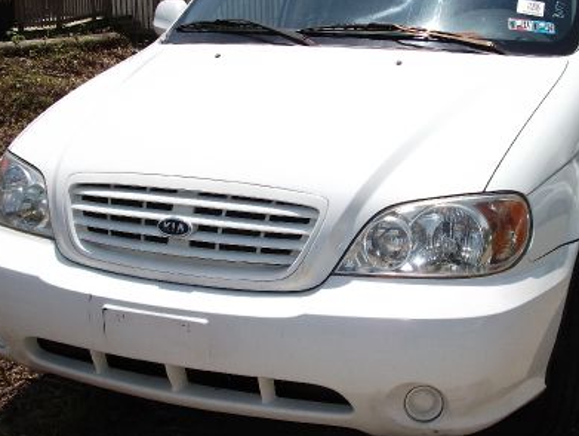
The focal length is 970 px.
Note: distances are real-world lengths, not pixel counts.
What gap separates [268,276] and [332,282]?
173 millimetres

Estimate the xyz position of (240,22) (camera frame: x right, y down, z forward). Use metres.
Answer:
(-0.19, -0.77, 3.84)

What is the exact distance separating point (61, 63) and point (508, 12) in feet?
26.5

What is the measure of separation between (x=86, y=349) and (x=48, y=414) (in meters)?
0.78

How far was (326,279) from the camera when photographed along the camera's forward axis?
2.58 m

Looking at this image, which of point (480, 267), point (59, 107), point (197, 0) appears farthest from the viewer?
point (197, 0)

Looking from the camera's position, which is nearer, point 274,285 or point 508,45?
point 274,285

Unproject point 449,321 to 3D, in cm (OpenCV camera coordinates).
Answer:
(41, 26, 246)

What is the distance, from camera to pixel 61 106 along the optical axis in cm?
335

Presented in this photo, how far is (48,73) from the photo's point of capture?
33.3 ft

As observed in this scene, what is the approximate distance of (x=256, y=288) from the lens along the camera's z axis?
103 inches

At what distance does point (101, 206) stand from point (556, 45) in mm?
1690

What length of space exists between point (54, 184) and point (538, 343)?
148 centimetres

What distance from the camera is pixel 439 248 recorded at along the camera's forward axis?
2.58 metres

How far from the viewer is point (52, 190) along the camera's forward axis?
2920 millimetres

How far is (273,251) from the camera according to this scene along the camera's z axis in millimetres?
2613

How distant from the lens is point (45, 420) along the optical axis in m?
3.43

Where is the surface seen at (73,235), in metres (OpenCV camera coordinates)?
(-0.63, 0.05, 2.84)

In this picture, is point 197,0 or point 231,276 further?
point 197,0

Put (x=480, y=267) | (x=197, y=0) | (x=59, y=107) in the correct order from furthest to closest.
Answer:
(x=197, y=0)
(x=59, y=107)
(x=480, y=267)

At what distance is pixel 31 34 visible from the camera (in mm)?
15668

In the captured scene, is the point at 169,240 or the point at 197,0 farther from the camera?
the point at 197,0

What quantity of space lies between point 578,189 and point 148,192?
1.30m
